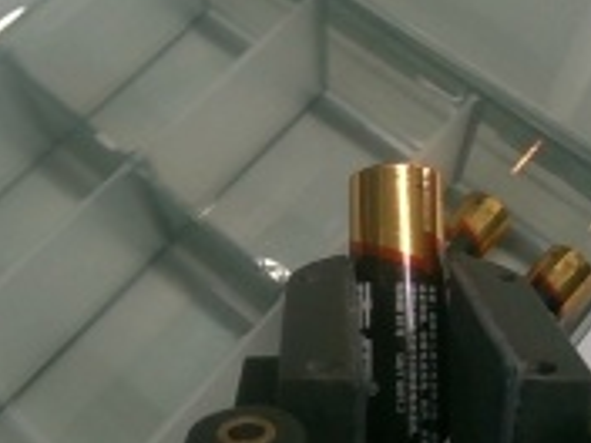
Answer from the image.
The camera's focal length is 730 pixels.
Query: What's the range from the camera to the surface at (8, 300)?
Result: 16.1 cm
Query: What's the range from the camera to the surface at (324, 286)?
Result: 9.7 cm
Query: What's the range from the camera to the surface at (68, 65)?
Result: 20.6 cm
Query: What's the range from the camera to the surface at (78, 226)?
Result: 16.6 cm
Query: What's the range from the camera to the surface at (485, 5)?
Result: 23.0 cm
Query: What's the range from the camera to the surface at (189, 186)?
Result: 19.2 cm
